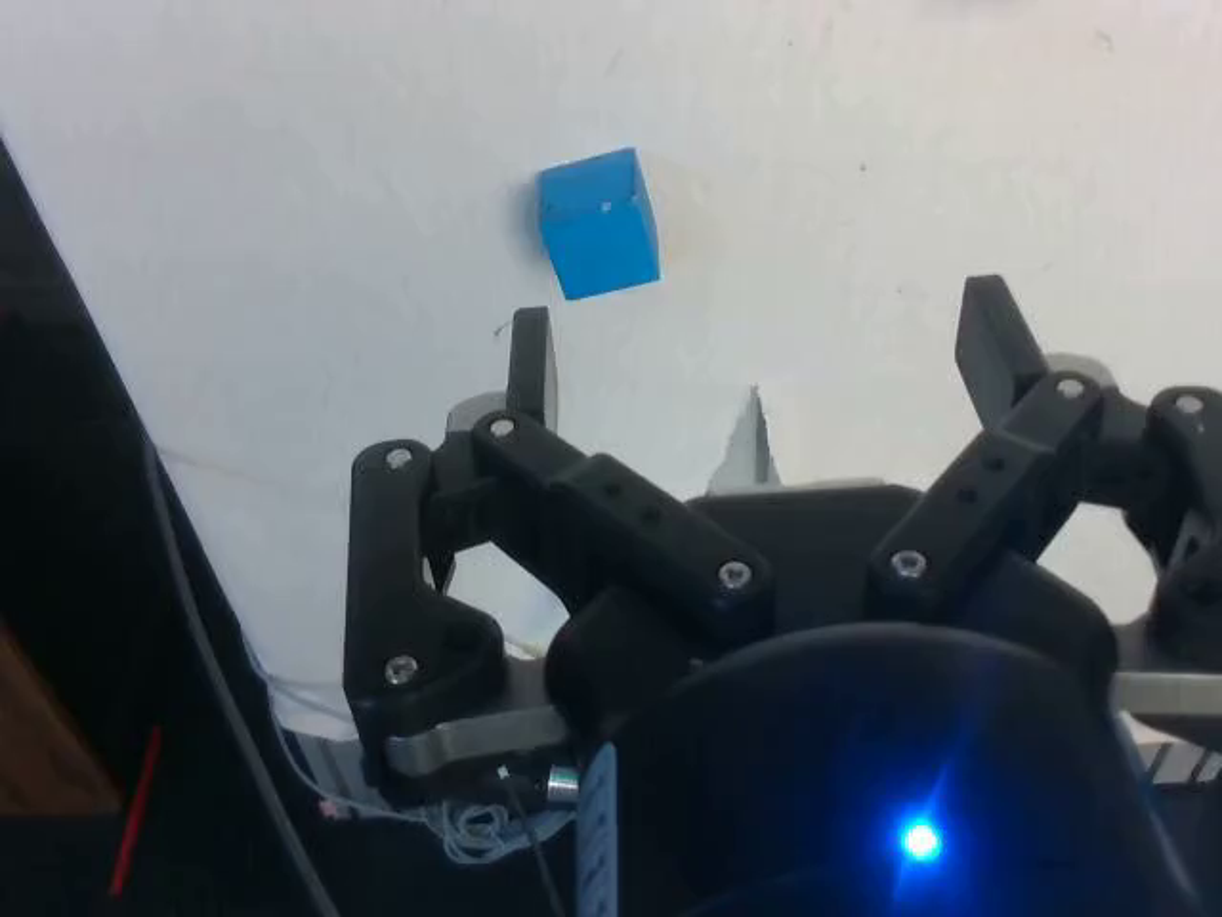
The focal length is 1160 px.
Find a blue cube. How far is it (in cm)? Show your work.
Position in the image: (596, 214)
Opposite edges: (581, 161), (613, 289)
Size in pixels = √((613 - 581)² + (289 - 161)²) = 132 px
Physical size ≈ 6.6 cm
Depth = focal length · physical size / size in pixels = 1160 · 6.6 / 132 = 58.0 cm
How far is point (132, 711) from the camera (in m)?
1.188
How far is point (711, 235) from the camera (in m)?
0.623
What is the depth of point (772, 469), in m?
0.727
